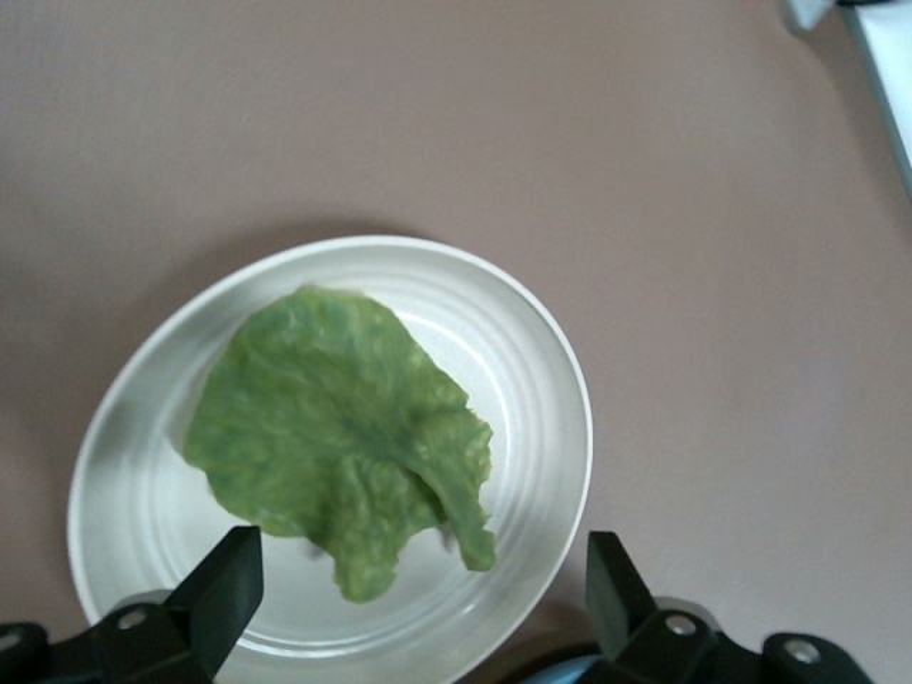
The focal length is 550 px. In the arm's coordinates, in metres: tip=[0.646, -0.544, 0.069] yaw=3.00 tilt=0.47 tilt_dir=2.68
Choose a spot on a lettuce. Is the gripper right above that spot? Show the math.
Lettuce: at (335, 435)
Spot straight below the gripper: (367, 475)
Error right in the image ≈ -0.012 m
Error up in the image ≈ 0.019 m
Image right, in the arm's axes = (cos(yaw), sin(yaw)) = (cos(3.00), sin(3.00)) = (-0.990, 0.141)
Image up, in the arm's axes = (-sin(yaw), cos(yaw)) = (-0.141, -0.990)
Move = error right × image right + error up × image up = -0.012 × (-0.990, 0.141) + 0.019 × (-0.141, -0.990) = (0.009, -0.021) m
Goal = tip + move = (0.646, -0.544) + (0.009, -0.021) = (0.655, -0.565) m
Distance to move = √(0.009² + (-0.021)²) = 0.023 m
Lined up (within 0.02 m)? 0.023 ≥ 0.02, so no
